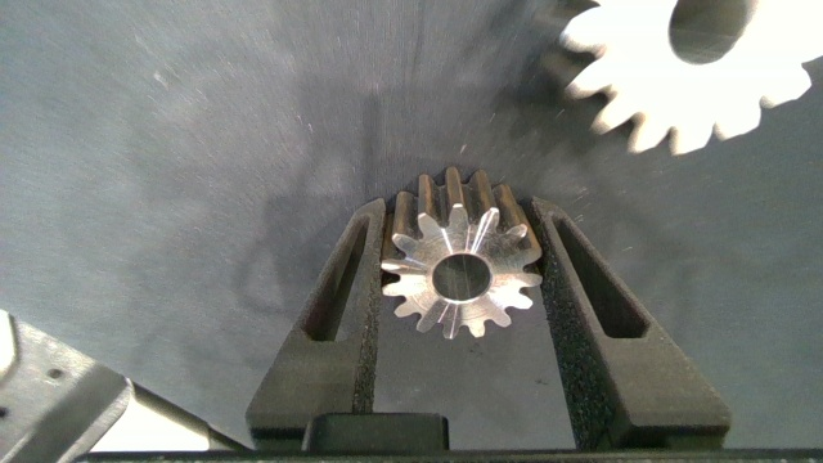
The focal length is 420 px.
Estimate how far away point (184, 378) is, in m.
0.164
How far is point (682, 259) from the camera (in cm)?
13.3
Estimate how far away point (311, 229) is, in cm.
12.9
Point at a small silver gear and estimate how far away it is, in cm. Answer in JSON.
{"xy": [464, 277], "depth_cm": 11.2}
